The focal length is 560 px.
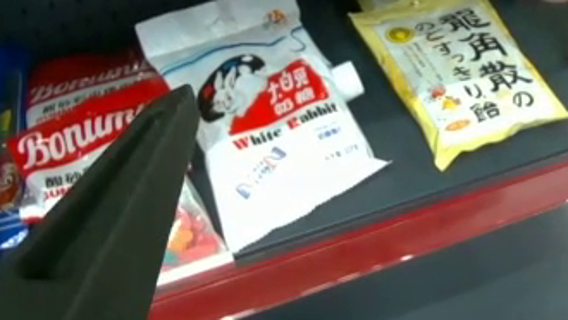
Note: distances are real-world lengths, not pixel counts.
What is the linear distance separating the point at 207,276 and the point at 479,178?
21.9 centimetres

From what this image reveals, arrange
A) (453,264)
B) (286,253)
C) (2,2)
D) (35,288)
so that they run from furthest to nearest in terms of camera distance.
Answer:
(453,264) → (2,2) → (286,253) → (35,288)

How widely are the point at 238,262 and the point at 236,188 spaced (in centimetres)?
5.4

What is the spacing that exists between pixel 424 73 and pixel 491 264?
0.432 m

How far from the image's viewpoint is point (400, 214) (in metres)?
0.430

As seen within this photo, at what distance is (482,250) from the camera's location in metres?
0.812

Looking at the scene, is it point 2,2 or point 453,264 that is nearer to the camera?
point 2,2

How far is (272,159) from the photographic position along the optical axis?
438mm

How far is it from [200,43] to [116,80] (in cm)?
8.9

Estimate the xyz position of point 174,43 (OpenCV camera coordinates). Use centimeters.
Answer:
(-9.2, -9.9, 49.8)

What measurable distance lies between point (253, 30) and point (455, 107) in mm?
190

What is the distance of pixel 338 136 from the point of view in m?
0.447

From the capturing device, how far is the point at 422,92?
468 millimetres

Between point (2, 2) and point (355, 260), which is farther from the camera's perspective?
point (2, 2)

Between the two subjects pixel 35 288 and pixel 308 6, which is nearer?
pixel 35 288

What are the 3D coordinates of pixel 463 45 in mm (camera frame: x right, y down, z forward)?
(162, -103, 492)

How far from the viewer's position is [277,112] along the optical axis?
45.4 centimetres

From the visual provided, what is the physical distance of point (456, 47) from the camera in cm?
49.0

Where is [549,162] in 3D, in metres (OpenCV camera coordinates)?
(0.219, 0.003, 0.441)

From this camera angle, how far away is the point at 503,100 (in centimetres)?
45.8

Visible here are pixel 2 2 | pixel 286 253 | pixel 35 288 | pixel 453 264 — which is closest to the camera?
pixel 35 288

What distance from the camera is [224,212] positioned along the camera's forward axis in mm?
428

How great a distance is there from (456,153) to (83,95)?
1.067ft
